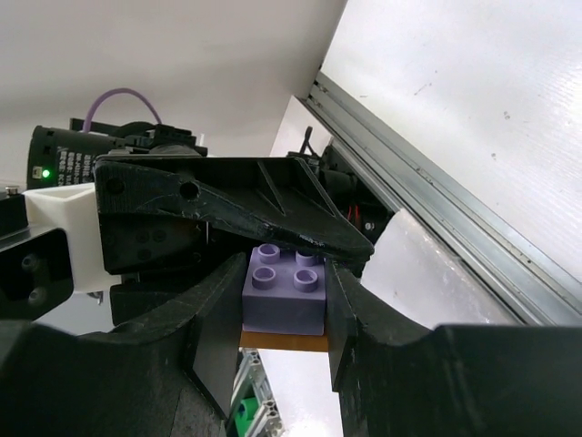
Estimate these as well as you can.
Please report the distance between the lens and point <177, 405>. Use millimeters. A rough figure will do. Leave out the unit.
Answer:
68
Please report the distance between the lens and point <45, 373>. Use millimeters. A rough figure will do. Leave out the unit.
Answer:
37
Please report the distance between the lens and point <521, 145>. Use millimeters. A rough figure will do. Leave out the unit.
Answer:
344
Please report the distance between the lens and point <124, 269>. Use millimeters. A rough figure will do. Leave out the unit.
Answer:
178
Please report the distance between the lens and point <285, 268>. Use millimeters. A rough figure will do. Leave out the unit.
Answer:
145
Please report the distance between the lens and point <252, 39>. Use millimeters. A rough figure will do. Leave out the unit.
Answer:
653
